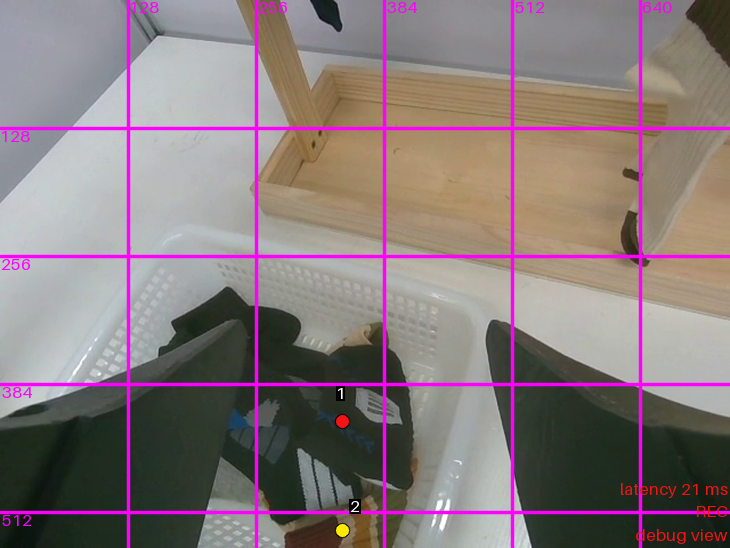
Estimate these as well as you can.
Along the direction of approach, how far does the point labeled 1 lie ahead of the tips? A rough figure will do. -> 4 centimetres
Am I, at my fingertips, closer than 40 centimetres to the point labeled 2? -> yes
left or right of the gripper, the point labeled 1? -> left
